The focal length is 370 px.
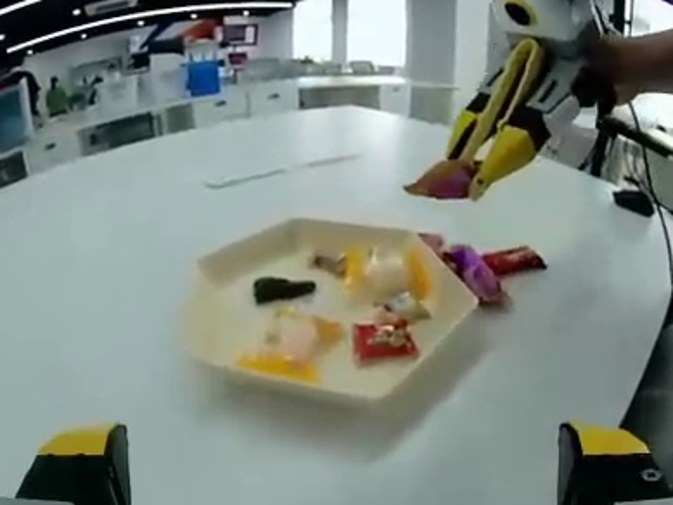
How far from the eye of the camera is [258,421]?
201mm

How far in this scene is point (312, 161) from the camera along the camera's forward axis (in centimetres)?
66.0

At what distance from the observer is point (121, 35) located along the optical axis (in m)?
5.278

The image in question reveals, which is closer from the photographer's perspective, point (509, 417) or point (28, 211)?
point (509, 417)

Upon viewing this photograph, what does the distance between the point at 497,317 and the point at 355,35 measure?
649.2 cm

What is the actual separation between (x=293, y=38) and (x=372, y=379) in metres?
6.971

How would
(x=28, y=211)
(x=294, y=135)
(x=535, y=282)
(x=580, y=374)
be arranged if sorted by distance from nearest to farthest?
(x=580, y=374) → (x=535, y=282) → (x=28, y=211) → (x=294, y=135)

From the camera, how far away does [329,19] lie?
5600mm

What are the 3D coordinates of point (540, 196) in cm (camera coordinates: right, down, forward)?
(34.2, -9.8, 54.3)

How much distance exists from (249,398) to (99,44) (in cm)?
784.1

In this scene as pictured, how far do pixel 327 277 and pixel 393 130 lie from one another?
718 mm

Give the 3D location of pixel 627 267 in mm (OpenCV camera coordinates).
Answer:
(365, 13, 354)

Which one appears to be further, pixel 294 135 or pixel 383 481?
pixel 294 135

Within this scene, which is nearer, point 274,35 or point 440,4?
point 440,4

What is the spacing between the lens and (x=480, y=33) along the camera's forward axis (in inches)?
140.27

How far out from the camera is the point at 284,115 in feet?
3.736

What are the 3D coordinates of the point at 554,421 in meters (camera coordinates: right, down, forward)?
(0.143, 0.108, 0.189)

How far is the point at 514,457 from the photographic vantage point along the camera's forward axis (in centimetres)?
17.1

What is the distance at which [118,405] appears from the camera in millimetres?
200

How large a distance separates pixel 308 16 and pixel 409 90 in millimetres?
3918

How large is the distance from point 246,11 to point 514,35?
741.3cm

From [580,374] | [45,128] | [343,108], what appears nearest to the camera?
[580,374]

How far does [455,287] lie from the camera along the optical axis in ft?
0.883
